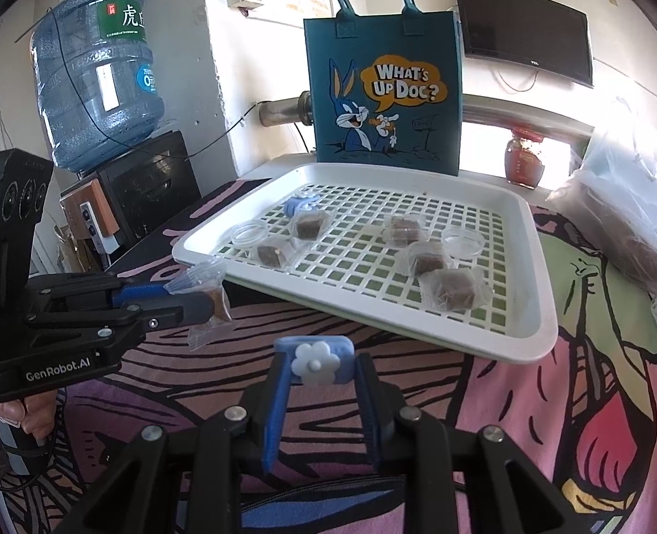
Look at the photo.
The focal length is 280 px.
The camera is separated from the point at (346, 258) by 0.24 m.
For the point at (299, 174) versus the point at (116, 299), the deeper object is the point at (299, 174).
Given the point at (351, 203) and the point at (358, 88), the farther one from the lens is the point at (358, 88).
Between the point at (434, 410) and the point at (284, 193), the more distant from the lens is the point at (284, 193).
